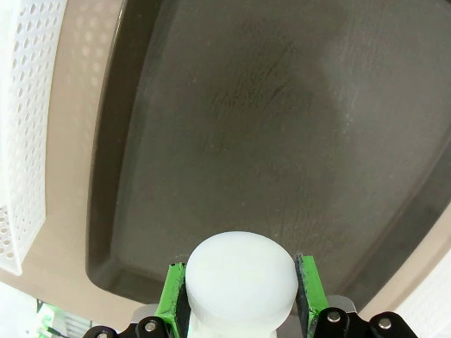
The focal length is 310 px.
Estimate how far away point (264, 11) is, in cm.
18.2
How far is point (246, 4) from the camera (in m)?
0.18
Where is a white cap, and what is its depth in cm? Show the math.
Pixel: (241, 274)
Endpoints: (185, 284), (297, 284)
Size in pixels = 297 - 185 = 112 px
Physical size ≈ 4.8 cm
Depth = focal length · physical size / size in pixels = 310 · 4.8 / 112 = 13.3 cm
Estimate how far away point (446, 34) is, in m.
0.17
